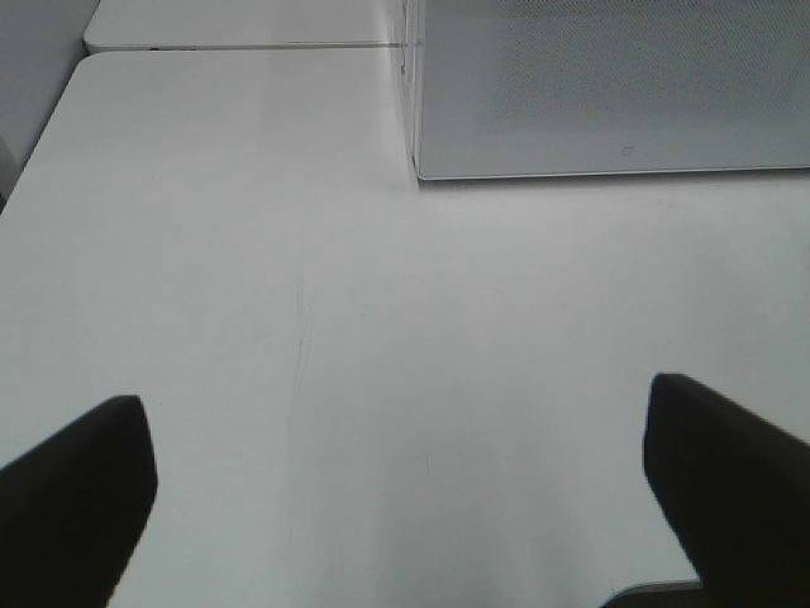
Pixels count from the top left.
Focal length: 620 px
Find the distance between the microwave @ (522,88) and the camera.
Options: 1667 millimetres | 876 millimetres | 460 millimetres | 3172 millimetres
460 millimetres
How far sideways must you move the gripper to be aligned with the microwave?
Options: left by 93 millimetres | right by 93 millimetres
right by 93 millimetres
